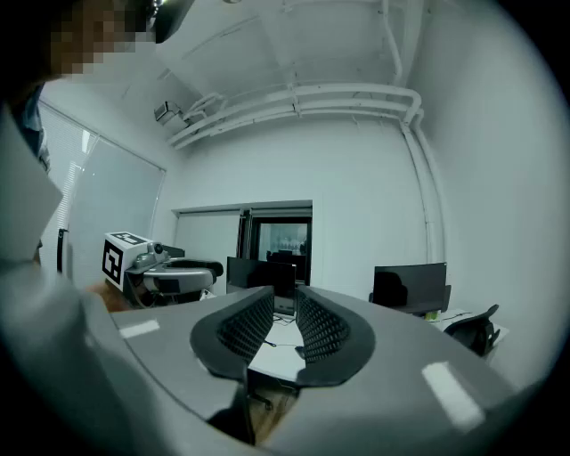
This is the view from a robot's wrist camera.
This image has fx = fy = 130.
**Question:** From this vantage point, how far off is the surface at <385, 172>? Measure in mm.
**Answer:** 1086 mm.

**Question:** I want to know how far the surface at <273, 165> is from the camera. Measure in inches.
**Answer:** 54.8 in.

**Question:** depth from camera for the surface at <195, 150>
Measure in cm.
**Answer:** 187.6 cm.

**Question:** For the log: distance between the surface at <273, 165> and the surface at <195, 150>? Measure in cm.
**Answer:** 160.1 cm.

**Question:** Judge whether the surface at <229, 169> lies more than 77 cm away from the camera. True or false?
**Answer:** True.

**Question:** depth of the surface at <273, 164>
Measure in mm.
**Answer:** 1395 mm.

